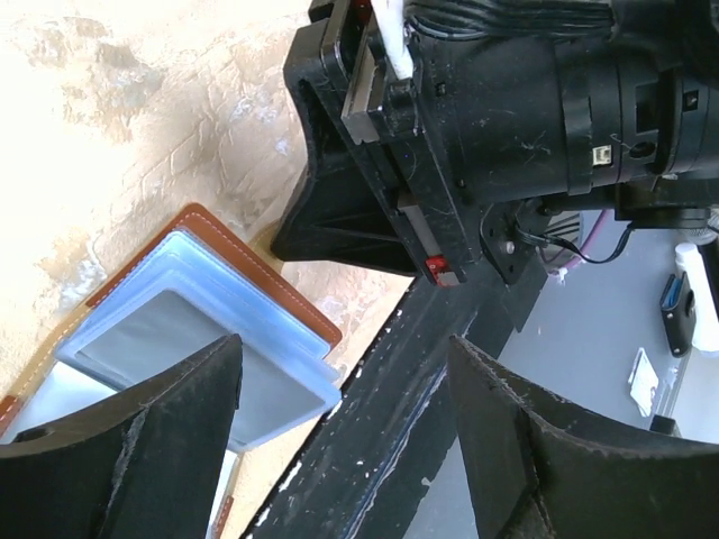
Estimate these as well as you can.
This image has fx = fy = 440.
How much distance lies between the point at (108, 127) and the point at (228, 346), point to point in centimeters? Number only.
10.9
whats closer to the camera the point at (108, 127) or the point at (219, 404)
point at (219, 404)
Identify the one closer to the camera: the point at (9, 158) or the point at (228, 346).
point at (228, 346)
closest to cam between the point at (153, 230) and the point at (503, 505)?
point at (503, 505)
